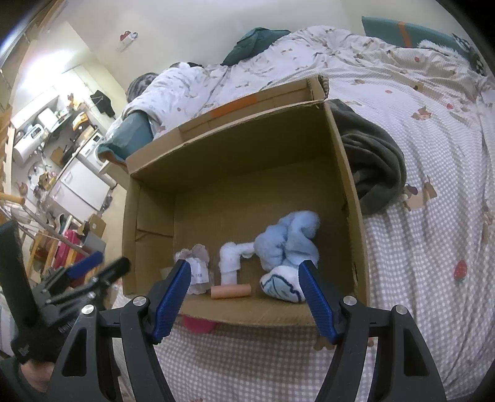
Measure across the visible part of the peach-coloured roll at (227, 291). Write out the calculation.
Actual size ≈ 5.0 cm
Endpoints: (210, 293), (251, 289)
Size in the image = √((251 − 210)² + (293 − 289)²) = 41 px
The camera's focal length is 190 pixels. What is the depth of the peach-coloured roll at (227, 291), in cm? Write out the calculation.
Depth = focal length × actual size / size in the image = 190 × 5.0 / 41 = 23.2 cm
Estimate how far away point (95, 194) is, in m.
2.063
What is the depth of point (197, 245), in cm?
28.5
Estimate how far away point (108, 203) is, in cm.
212.8
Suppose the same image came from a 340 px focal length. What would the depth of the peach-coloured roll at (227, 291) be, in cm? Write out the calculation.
Depth = focal length × actual size / size in the image = 340 × 5.0 / 41 = 41.5 cm
